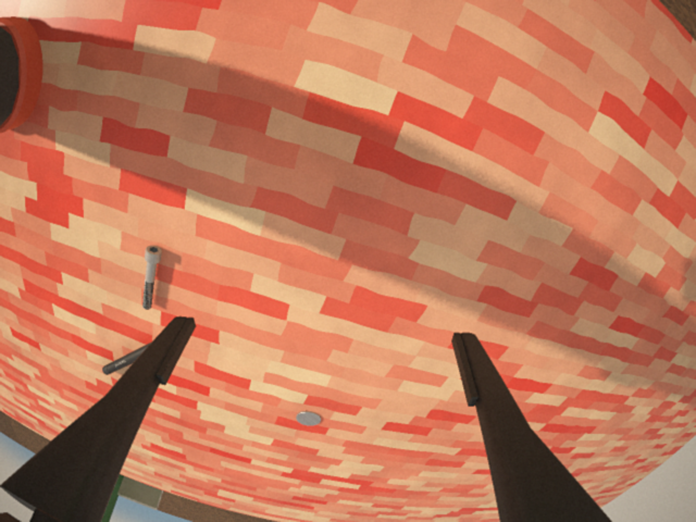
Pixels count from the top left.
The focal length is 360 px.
* **the coin @ (x=308, y=418) ↔ the point at (x=563, y=151) distance:** 0.317 m
* **camera range to the coin @ (x=308, y=418):** 0.331 m
* **distance from the bolt @ (x=151, y=258) to the pen @ (x=123, y=361):** 0.140 m
